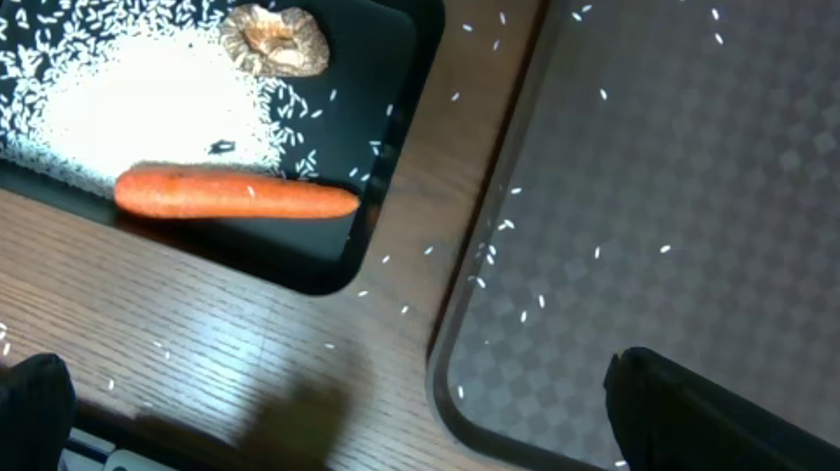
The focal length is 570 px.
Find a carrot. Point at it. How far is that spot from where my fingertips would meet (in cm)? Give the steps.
Where the fingertips would meet: pixel (336, 381), depth ~ 9.5 cm
Carrot: pixel (165, 194), depth ~ 31.9 cm
Forward = object depth - fingertip depth = 31.9 - 9.5 = 22.4 cm
Right of the fingertips ~ -9.8 cm
Down from the fingertips ~ -2.6 cm
Total distance = sqrt(forward**2 + right**2 + down**2) = sqrt(22.4**2 + (-9.8)**2 + (-2.6)**2) = 24.6 cm
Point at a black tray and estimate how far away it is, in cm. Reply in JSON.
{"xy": [374, 4], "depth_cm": 34.9}
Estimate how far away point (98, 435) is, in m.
0.33
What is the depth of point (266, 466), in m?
0.34
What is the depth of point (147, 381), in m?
0.34
